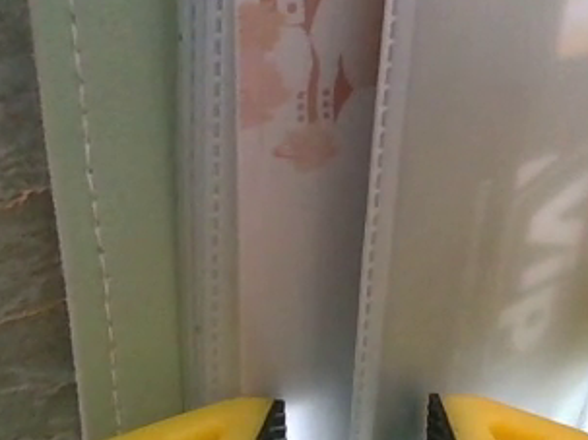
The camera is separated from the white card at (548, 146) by 9 centimetres.
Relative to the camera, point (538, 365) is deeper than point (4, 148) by 3 centimetres.
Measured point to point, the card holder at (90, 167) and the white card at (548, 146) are 5 centimetres apart.
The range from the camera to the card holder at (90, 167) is 8 centimetres.
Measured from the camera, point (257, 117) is 8 centimetres away.
